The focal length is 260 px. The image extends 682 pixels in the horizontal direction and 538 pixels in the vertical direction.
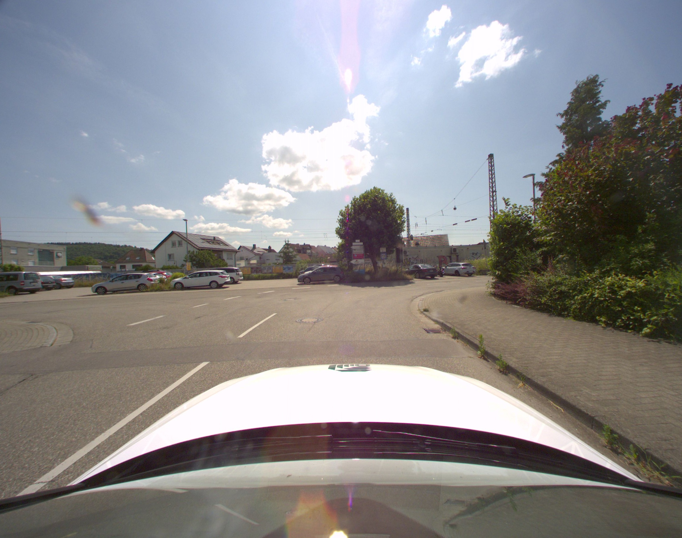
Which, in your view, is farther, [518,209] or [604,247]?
[518,209]

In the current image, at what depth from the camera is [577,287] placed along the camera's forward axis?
18.6 ft

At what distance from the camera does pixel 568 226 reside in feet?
21.5

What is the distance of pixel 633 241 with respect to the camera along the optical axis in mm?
5401

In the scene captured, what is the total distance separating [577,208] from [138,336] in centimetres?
1173

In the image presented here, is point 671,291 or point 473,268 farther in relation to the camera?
point 473,268

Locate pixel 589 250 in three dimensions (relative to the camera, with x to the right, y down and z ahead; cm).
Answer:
(613, -43, 640)

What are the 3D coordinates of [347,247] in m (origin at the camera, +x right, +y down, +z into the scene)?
(0.16, -2.02, 26.16)

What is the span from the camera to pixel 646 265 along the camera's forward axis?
479 centimetres

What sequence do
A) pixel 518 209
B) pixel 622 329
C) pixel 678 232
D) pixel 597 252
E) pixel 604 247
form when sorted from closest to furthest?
1. pixel 622 329
2. pixel 678 232
3. pixel 604 247
4. pixel 597 252
5. pixel 518 209

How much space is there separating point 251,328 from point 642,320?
26.4ft

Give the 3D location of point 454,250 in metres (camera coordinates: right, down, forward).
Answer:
(13.74, -2.14, 32.39)

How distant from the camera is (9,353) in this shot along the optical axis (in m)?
5.68

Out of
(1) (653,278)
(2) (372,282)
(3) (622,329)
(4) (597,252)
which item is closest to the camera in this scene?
(1) (653,278)

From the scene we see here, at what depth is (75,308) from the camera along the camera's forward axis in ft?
44.7

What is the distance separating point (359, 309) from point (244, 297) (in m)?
8.76

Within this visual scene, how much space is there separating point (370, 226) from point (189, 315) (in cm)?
1786

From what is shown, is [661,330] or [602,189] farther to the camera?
[602,189]

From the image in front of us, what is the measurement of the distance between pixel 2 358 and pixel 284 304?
756 centimetres

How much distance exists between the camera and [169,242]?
54.4 m

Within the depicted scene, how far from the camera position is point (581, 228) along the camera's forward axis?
6347mm

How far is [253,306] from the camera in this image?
11118 millimetres

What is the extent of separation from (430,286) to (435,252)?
15.5m
